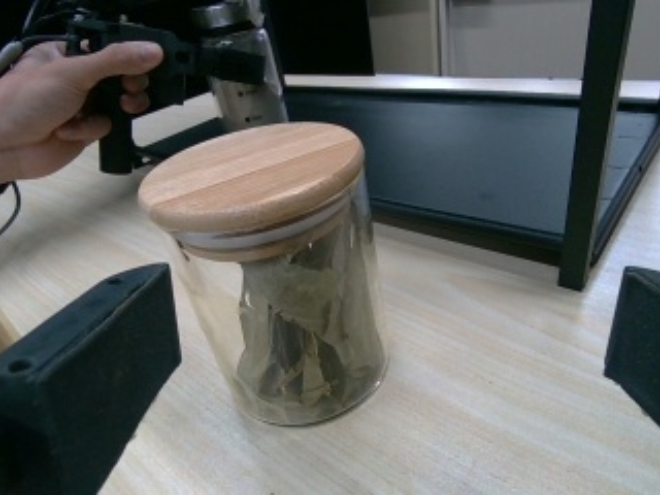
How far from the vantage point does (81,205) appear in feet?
1.20

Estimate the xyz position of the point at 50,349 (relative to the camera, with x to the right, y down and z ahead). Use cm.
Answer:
(-3.9, 1.4, 6.3)

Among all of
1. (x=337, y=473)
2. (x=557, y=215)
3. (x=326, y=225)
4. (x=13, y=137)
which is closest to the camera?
(x=326, y=225)

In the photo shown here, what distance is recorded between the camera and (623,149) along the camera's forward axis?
0.866 feet

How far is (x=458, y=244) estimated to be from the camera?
9.05 inches

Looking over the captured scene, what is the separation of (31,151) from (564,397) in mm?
355

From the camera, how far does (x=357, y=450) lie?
142 mm

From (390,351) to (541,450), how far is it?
6.2cm

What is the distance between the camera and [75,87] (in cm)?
30.2

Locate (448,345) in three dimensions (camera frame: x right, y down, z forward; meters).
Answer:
(0.046, 0.038, 0.172)

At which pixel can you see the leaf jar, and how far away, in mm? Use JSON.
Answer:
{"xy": [279, 269], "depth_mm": 105}

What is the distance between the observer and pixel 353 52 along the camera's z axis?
4.874 feet

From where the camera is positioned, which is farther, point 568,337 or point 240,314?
point 568,337

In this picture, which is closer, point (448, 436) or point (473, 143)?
point (448, 436)

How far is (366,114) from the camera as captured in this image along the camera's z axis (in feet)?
1.35

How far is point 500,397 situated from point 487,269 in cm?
7.4

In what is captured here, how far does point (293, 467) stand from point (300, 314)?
5.7 centimetres

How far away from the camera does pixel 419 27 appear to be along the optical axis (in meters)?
1.67
